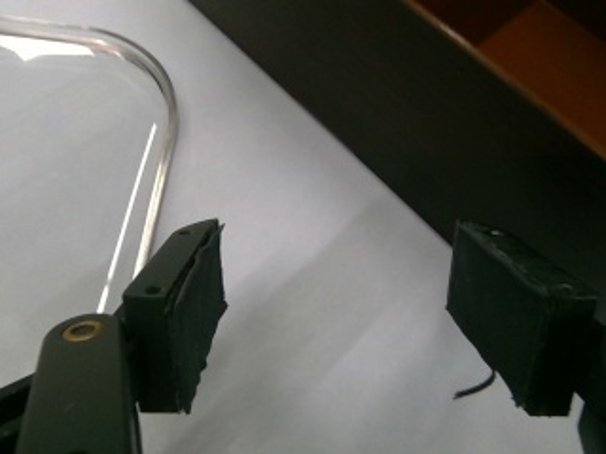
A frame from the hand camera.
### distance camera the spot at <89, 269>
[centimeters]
about 12.6 cm

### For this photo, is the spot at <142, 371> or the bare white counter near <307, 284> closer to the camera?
the spot at <142, 371>

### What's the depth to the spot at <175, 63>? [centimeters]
about 15.9 cm

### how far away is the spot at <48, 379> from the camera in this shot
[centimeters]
about 5.4 cm

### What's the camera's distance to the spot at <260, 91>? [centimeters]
about 15.7 cm

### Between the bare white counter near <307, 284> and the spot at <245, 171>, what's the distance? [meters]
about 0.046 m

